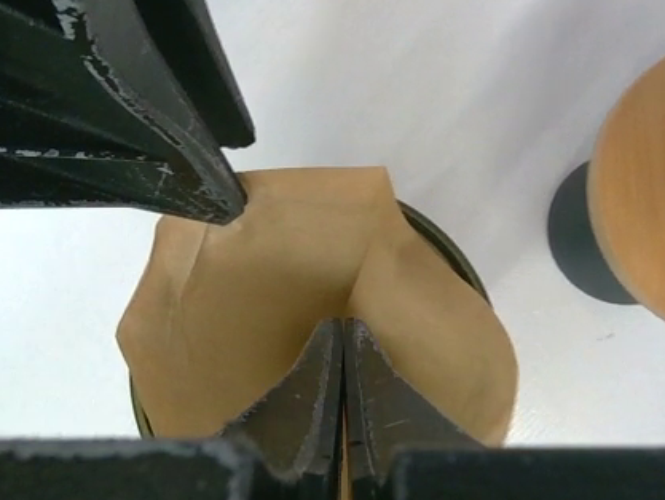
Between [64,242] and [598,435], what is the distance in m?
0.35

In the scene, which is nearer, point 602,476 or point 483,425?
point 602,476

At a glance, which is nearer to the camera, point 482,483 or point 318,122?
point 482,483

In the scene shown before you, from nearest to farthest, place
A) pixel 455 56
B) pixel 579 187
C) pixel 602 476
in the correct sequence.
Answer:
pixel 602 476 → pixel 579 187 → pixel 455 56

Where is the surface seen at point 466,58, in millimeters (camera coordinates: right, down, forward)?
(83, -119, 387)

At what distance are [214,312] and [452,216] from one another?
23.6cm

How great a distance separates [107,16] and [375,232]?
0.280ft

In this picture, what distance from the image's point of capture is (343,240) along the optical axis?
0.17 metres

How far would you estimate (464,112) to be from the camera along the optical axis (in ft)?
1.26

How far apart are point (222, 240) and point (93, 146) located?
44mm

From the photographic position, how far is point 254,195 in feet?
0.56

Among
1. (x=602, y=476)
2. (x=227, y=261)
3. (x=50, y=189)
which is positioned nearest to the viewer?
(x=602, y=476)

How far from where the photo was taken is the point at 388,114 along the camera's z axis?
0.39 meters

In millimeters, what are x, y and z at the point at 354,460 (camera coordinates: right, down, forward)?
(3, 24, 71)

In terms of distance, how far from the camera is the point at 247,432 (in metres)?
0.08

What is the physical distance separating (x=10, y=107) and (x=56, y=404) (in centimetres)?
31.9

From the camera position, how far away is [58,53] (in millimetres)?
111

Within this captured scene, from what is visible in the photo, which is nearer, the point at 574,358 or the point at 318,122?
the point at 574,358

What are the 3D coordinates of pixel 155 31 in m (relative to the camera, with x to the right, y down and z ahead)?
(-0.041, -0.051, 0.147)

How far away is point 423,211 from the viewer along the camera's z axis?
0.38m

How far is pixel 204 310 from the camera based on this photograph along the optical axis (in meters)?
0.17

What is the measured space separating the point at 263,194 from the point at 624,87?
0.30 meters

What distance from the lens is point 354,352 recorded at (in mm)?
119
